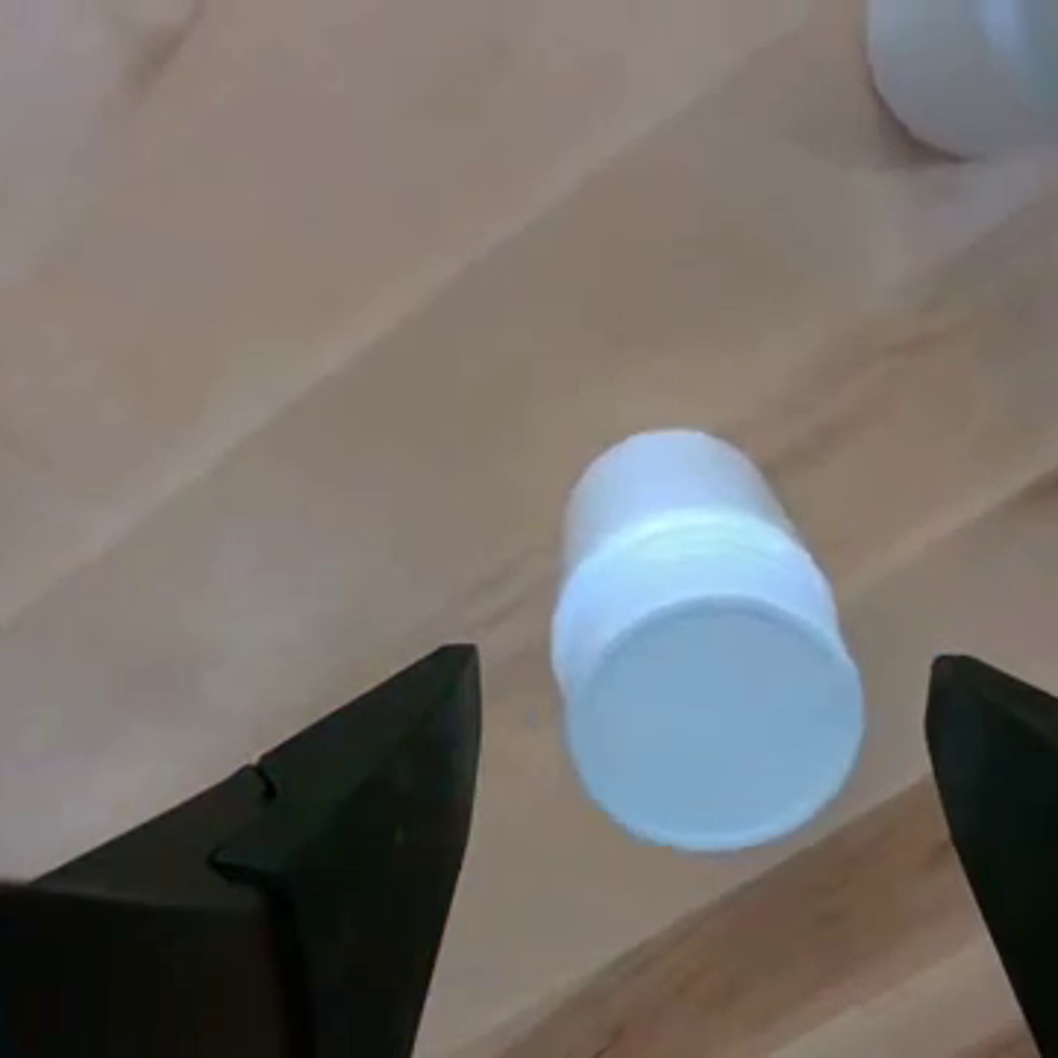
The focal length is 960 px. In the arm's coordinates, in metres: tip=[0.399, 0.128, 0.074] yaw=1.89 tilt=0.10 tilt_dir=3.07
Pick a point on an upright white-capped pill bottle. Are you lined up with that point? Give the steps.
Upright white-capped pill bottle: at (700, 662)
Going straight down, the gripper lands at: (719, 700)
Error right in the picture ~ -0.003 m
Error up in the picture ~ 0.005 m
Picture right, in the arm's axes = (cos(yaw), sin(yaw)) = (cos(1.89), sin(1.89)) = (-0.314, 0.949)
Picture up, in the arm's axes = (-sin(yaw), cos(yaw)) = (-0.949, -0.314)
Move = error right * picture right + error up * picture up = -0.003 * (-0.314, 0.949) + 0.005 * (-0.949, -0.314) = (-0.004, -0.004) m
New position = tip + move = (0.399, 0.128) + (-0.004, -0.004) = (0.395, 0.124) m
Distance to move = sqrt((-0.004)**2 + (-0.004)**2) = 0.006 m
Lined up (within 0.02 m)? 0.006 < 0.02, so yes
